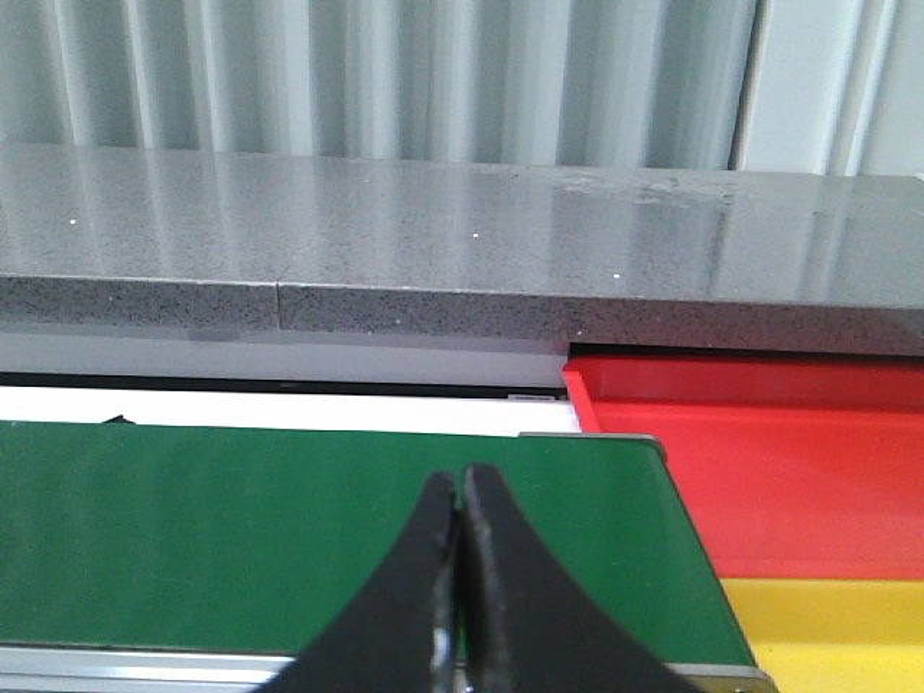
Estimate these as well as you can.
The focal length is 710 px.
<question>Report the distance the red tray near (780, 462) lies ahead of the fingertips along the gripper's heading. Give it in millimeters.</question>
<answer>330 millimeters</answer>
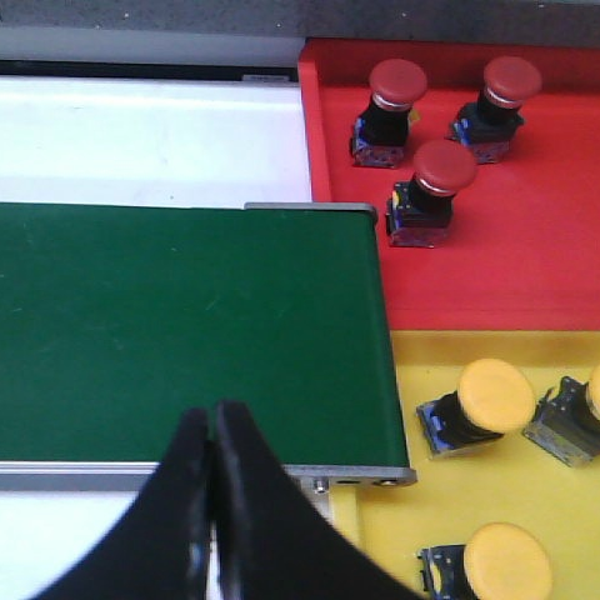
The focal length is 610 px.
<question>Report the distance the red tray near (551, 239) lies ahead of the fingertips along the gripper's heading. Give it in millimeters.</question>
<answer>327 millimeters</answer>
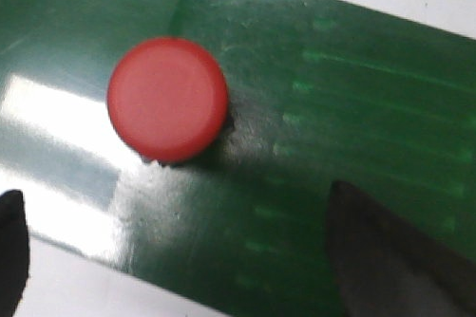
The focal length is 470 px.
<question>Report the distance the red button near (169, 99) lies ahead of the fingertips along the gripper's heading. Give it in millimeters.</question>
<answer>37 millimeters</answer>
